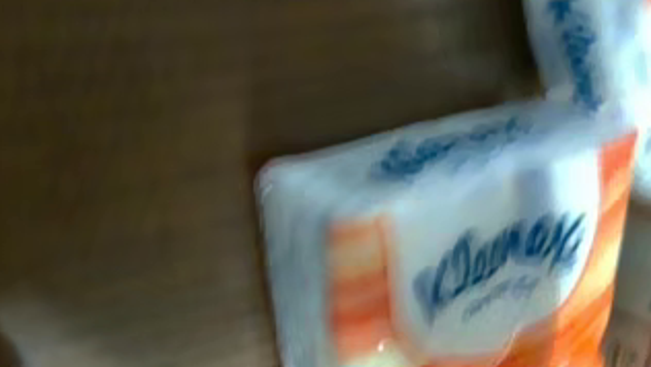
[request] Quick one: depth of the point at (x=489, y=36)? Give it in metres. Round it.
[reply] about 0.11 metres
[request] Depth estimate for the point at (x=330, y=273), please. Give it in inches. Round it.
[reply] about 3 inches
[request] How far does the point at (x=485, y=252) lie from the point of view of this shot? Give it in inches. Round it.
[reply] about 3 inches
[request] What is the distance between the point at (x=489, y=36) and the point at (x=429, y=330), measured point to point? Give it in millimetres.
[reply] about 52 millimetres
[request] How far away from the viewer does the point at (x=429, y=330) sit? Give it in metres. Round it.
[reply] about 0.08 metres
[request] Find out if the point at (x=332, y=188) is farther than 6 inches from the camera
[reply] no
